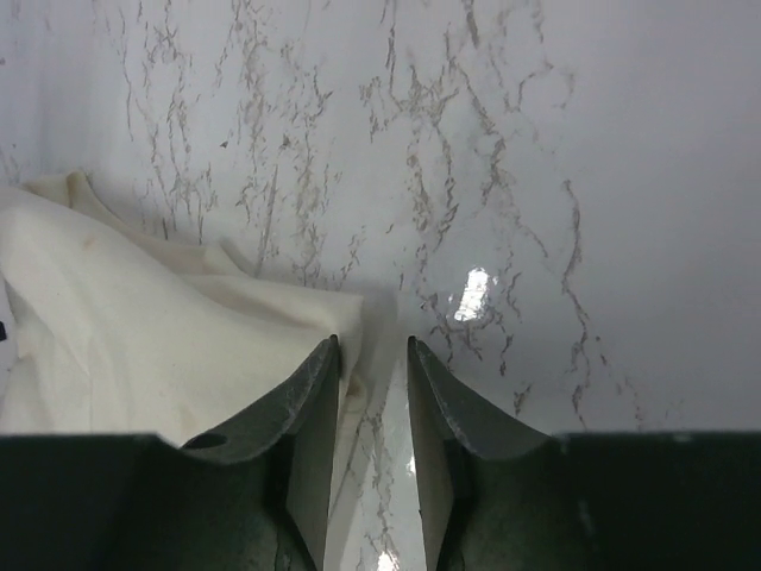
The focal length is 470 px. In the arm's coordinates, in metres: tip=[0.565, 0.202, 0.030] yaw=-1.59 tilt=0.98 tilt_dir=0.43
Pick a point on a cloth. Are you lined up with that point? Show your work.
Cloth: at (146, 333)
Spot straight below the gripper: (392, 346)
Offset right in the picture ≈ -0.097 m
Offset up in the picture ≈ 0.002 m
Picture right, in the arm's axes = (cos(yaw), sin(yaw)) = (cos(-1.59), sin(-1.59)) = (-0.019, -1.000)
Picture up, in the arm's axes = (-sin(yaw), cos(yaw)) = (1.000, -0.019)
Move = offset right * picture right + offset up * picture up = -0.097 * (-0.019, -1.000) + 0.002 * (1.000, -0.019) = (0.004, 0.097) m
New position = tip + move = (0.565, 0.202) + (0.004, 0.097) = (0.569, 0.299) m
Length of the move = sqrt(0.004^2 + 0.097^2) = 0.097 m
Lined up (within 0.02 m)? 0.097 >= 0.02, so no
